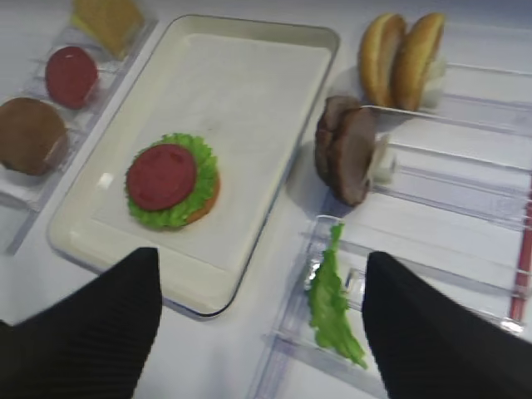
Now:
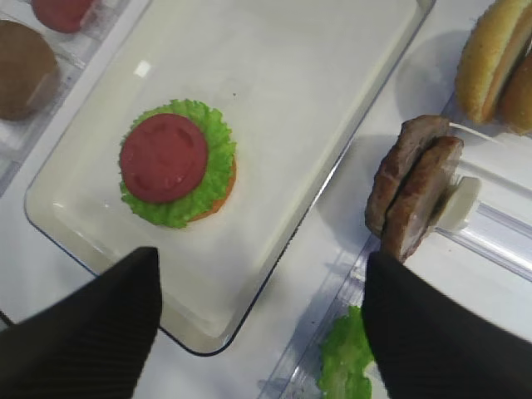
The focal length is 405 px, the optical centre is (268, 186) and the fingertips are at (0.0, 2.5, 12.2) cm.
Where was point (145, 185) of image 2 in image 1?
[149, 198]
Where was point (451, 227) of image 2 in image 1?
[384, 181]
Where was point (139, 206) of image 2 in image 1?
[144, 216]
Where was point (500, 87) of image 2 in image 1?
[389, 79]
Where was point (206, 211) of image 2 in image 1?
[199, 209]
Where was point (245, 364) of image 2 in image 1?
[248, 324]
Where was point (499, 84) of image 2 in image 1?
[386, 75]
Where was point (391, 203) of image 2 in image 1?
[328, 147]
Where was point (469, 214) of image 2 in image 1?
[386, 156]
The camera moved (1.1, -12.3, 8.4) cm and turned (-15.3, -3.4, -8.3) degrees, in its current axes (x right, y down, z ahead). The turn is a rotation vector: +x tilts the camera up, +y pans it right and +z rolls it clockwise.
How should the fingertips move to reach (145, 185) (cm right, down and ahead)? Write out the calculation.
Same point in image 1: (149, 198)
Lens distortion: small
Corrected for the turn = (149, 198) rotated by (15.3, 3.4, 8.3) degrees = (179, 73)
Shift in y = 73 − 185 = -112 px
Pixels from centre = 73 − 186 = -113 px
Depth = (focal length × move down − pixels from centre × move ahead) ÷ shift = (405 × (-12.3) − (-113) × 8.4) ÷ (-112) = (-4981.5 − (-949.2)) ÷ (-112) = -4032.3 ÷ (-112) = 36.0 cm
Right of the camera = (x − centre x) × depth ÷ focal length = (145 − 268) × 36.0 ÷ 405 = -10.9 cm
Down from the camera = (y − centre y) × depth ÷ focal length = (185 − 186) × 36.0 ÷ 405 = -0.1 cm
From the fingertips = (right, down, depth) − fingertips = (-10.9, -0.1, 36.0) − (0.0, 2.5, 12.2) = (-10.9, -2.6, 23.8) cm
If I closed now, would that point be between the fingertips? no
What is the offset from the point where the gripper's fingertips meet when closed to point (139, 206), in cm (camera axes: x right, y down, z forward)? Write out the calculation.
Same point in image 1: (144, 216)
Lens distortion: small
Corrected for the turn = (144, 216) rotated by (15.3, 3.4, 8.3) degrees = (172, 91)
Shift in y = 91 − 206 = -115 px
Pixels from centre = 91 − 186 = -95 px
Depth = (focal length × move down − pixels from centre × move ahead) ÷ shift = (405 × (-12.3) − (-95) × 8.4) ÷ (-115) = (-4981.5 − (-798)) ÷ (-115) = -4183.5 ÷ (-115) = 36.4 cm
Right of the camera = (x − centre x) × depth ÷ focal length = (139 − 268) × 36.4 ÷ 405 = -11.6 cm
Down from the camera = (y − centre y) × depth ÷ focal length = (206 − 186) × 36.4 ÷ 405 = 1.8 cm
From the fingertips = (right, down, depth) − fingertips = (-11.6, 1.8, 36.4) − (0.0, 2.5, 12.2) = (-11.6, -0.7, 24.2) cm
If I closed now, would that point be between the fingertips? no
